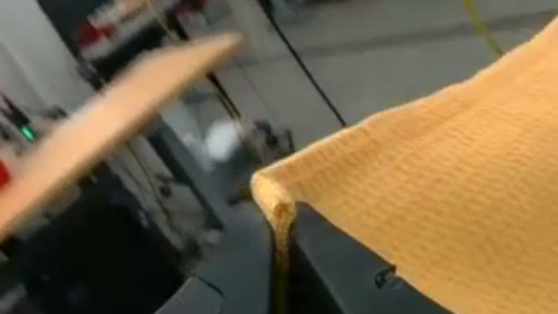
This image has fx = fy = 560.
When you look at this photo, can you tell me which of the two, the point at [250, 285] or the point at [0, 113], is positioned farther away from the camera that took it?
the point at [0, 113]
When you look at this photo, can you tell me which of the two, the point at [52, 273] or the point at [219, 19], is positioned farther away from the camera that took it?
the point at [219, 19]
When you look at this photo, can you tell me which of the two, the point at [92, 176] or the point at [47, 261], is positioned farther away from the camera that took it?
the point at [92, 176]
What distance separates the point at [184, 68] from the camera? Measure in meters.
roughly 1.86 m
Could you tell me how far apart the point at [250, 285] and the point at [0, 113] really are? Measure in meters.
roughly 2.48 m
